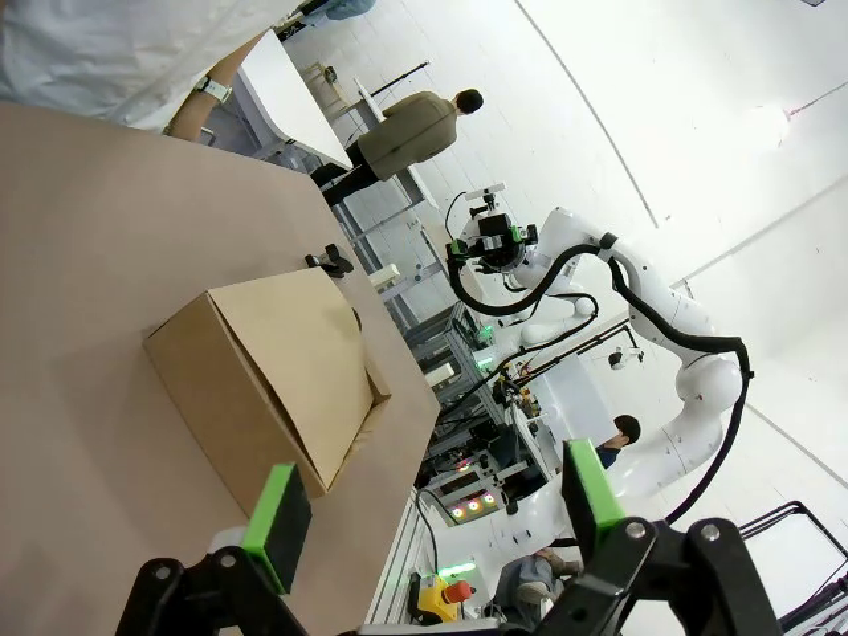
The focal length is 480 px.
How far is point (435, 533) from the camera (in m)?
0.933
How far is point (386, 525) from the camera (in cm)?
57.7
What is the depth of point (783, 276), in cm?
362.4
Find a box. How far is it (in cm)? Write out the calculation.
Location: (266, 370)
Opposite edges: (224, 287), (333, 480)
Size in the image = sqrt((333 - 224)^2 + (480 - 287)^2) = 222 px
Real size ≈ 17.6 cm
Distance from the camera = focal length * real size / size in the image = 480 * 17.6 / 222 = 38.1 cm
